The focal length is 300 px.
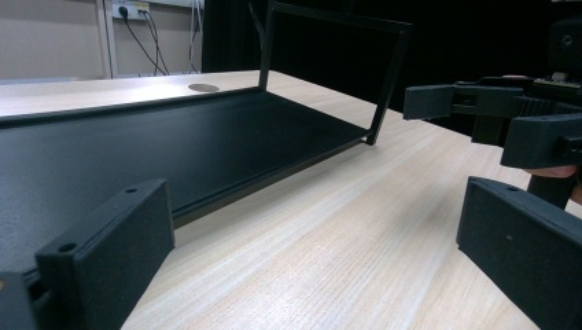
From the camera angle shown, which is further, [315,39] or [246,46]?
[246,46]

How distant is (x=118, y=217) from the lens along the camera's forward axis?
0.208 feet

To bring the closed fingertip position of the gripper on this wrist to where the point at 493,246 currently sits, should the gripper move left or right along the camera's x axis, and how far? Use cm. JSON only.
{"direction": "right", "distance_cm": 4.7}

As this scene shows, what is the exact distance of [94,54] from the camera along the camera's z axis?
4.439ft

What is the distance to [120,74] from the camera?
57.67 inches

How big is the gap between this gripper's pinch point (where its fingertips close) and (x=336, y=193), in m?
0.151

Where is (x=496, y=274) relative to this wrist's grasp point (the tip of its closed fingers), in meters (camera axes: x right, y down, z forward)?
(0.047, 0.023, -0.031)

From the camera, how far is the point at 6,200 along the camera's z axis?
0.580ft

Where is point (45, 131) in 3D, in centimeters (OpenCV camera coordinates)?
(-21.3, -3.0, 25.7)

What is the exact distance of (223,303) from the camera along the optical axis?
149mm

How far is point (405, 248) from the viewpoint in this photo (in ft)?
0.687

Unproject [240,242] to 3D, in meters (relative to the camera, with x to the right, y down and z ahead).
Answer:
(-0.032, 0.049, 0.189)

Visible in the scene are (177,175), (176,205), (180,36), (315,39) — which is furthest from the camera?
(180,36)

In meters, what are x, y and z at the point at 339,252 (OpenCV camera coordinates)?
(0.032, 0.057, 0.196)

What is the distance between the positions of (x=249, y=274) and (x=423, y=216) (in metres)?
0.159

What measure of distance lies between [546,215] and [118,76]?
1722mm

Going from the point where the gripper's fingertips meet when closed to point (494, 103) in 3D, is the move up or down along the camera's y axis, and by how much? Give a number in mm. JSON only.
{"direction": "up", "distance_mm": 57}

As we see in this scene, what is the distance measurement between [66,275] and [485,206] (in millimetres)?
101

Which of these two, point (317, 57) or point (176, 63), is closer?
point (317, 57)

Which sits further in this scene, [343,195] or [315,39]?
[315,39]

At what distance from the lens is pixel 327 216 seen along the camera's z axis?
228 millimetres

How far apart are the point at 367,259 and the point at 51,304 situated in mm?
175

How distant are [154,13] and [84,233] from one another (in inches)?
68.25

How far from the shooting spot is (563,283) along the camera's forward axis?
63 mm

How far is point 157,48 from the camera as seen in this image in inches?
60.72

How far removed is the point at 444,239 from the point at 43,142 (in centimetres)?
32.6

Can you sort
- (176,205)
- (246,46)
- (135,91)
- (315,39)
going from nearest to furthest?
(176,205) → (135,91) → (315,39) → (246,46)
